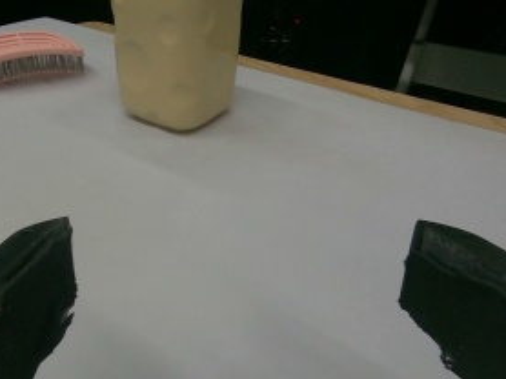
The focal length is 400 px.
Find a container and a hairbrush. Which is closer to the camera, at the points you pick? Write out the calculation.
Container: pixel (175, 33), depth ≈ 27.7 cm
Hairbrush: pixel (10, 59), depth ≈ 39.1 cm
Depths: 27.7 < 39.1
Answer: container
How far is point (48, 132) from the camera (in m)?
0.328
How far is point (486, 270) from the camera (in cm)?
6.8
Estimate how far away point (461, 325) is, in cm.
7.5
